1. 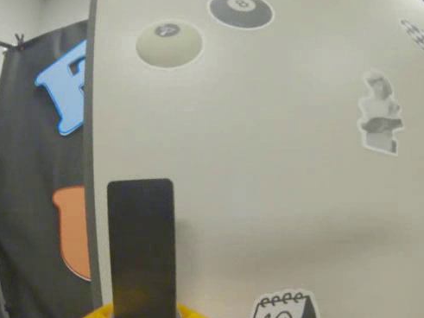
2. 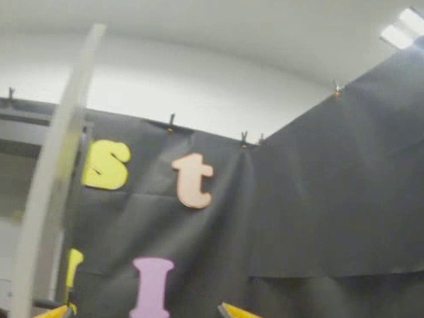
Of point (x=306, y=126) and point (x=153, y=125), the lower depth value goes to point (x=306, y=126).
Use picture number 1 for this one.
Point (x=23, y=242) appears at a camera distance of 80.5 cm.
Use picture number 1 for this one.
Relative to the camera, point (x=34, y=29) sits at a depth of 157.6 cm.
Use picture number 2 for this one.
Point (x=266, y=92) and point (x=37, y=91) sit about 161.4 cm from each other.
